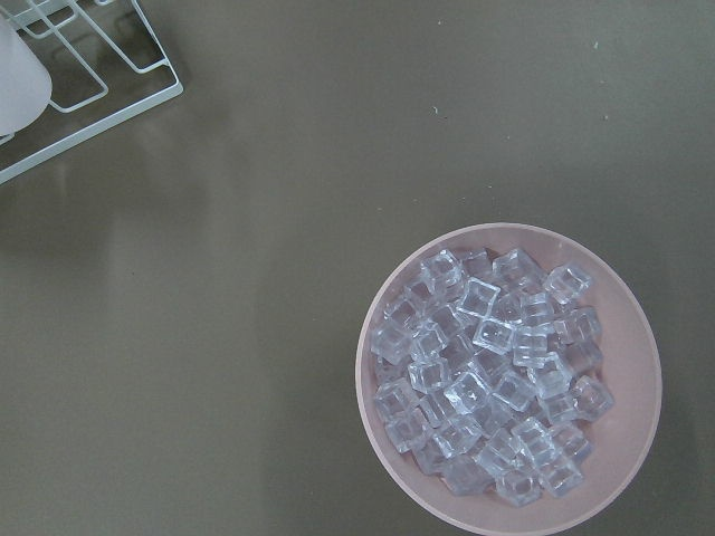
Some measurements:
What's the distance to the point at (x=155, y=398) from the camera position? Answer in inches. It's about 16.4 in away.
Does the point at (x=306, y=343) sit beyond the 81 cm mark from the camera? nope
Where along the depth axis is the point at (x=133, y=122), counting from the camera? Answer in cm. Estimated at 45.5 cm.
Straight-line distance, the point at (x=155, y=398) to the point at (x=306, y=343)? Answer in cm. Roughly 12.8 cm in a straight line.
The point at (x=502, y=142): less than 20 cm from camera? nope
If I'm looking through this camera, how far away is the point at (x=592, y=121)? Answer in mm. 467 mm or so.
